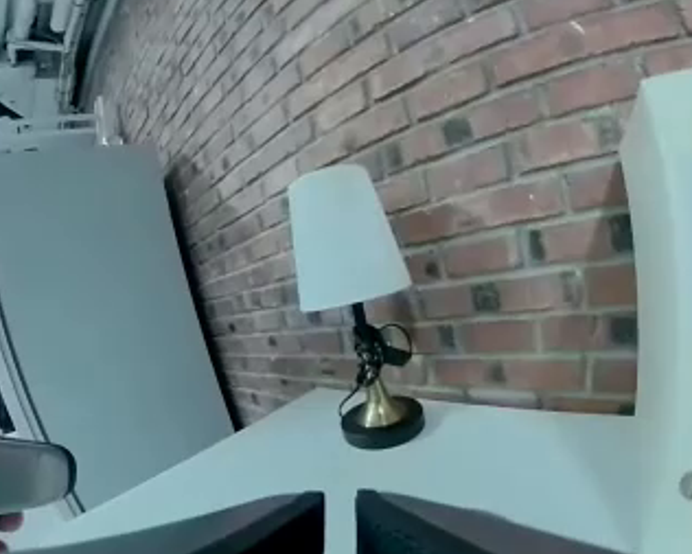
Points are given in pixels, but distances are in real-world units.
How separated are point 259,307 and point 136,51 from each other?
1204mm

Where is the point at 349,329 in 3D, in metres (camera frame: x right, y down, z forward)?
(0.007, 0.104, 0.646)

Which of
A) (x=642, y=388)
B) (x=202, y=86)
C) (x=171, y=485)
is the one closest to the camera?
(x=642, y=388)

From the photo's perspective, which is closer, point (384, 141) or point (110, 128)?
point (384, 141)

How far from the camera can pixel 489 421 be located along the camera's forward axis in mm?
425

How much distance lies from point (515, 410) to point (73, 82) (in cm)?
274.0

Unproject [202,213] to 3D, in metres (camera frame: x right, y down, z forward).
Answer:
(-0.424, -0.197, 0.940)

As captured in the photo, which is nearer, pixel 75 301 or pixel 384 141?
pixel 384 141

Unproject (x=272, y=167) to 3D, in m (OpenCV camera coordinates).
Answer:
(-0.157, -0.240, 0.702)

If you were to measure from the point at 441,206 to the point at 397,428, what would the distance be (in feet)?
1.07

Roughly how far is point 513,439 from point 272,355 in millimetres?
631

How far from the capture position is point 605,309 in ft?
1.16

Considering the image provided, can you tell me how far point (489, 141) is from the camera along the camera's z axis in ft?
1.37

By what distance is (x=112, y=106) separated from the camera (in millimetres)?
1364

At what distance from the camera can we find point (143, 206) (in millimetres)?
867

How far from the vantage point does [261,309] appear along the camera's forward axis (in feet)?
2.72

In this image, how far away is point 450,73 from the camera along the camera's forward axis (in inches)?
16.99

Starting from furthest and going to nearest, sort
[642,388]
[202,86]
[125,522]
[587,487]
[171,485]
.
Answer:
[202,86] → [171,485] → [125,522] → [642,388] → [587,487]

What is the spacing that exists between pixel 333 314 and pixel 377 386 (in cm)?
22.7

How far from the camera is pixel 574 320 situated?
0.38m

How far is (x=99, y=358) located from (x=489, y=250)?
2.946ft

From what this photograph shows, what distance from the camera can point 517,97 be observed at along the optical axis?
38.3cm
